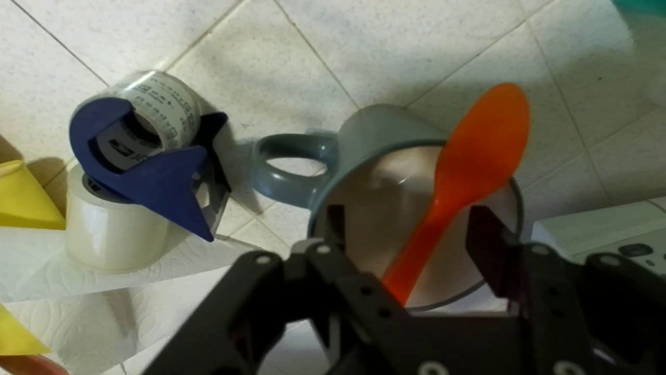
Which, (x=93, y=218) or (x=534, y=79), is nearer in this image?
(x=93, y=218)

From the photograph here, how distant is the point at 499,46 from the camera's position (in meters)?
0.231

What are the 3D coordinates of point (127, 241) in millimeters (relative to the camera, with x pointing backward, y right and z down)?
(-224, -122, 31)

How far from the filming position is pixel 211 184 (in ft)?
0.789

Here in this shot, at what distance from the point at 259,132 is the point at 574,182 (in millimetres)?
234

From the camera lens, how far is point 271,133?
248 mm

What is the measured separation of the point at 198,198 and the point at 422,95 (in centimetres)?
15.1

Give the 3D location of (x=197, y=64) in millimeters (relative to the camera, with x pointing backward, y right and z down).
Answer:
(-223, -81, -73)

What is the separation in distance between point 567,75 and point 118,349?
1.245 feet

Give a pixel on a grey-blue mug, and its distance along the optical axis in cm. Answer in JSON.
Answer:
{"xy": [380, 122], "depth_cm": 19.7}

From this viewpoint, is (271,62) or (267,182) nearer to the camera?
(267,182)

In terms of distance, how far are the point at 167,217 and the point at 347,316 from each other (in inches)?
5.90

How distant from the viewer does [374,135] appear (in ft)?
0.572

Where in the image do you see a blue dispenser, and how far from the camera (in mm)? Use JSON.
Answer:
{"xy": [150, 172], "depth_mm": 195}

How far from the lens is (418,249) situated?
0.177 meters

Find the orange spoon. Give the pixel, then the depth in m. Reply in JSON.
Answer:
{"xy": [481, 143], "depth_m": 0.149}

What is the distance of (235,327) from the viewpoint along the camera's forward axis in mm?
89

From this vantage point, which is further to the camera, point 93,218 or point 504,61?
point 504,61

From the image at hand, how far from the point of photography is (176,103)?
0.683 ft

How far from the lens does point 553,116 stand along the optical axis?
25.8 cm
